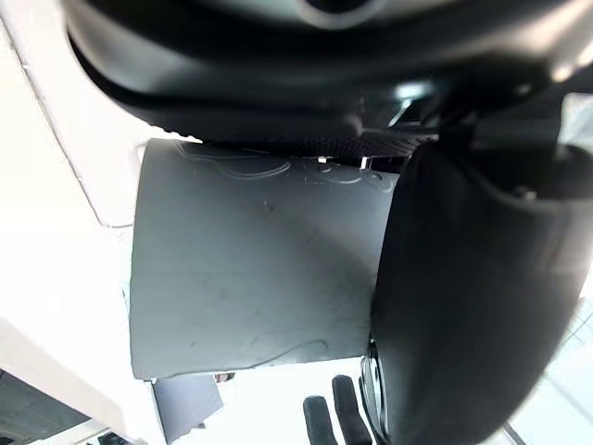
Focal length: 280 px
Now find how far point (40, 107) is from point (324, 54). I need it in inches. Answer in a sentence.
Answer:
Measured in 3D, the distance from point (324, 54) to point (40, 107) is 32.0 in.
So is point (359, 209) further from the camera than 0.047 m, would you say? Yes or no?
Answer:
yes
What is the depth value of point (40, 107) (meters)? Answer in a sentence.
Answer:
Point (40, 107) is at a depth of 0.574 m.
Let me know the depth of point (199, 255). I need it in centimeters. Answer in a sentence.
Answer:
Along the camera's viewing axis, point (199, 255) is 6.0 cm out.
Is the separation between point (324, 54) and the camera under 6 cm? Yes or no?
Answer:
yes
